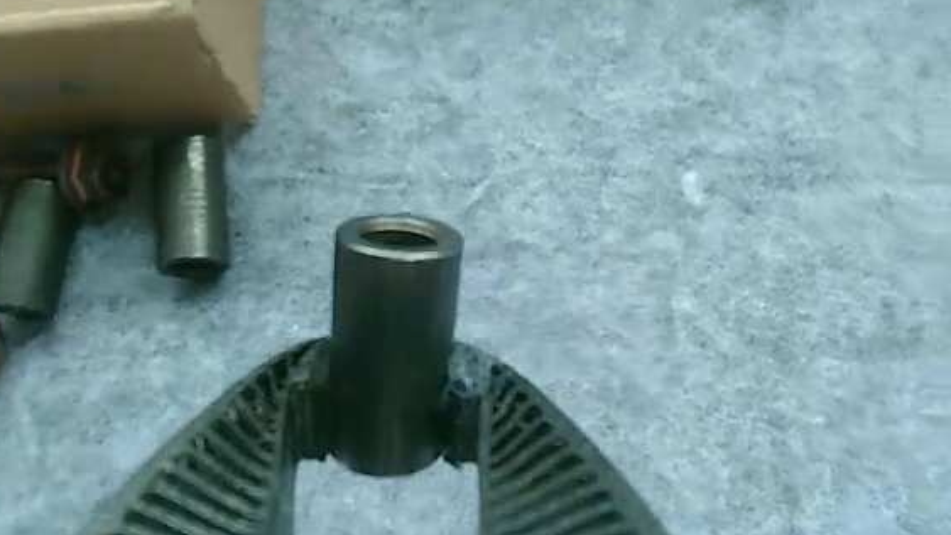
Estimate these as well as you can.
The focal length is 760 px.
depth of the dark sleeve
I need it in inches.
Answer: 4
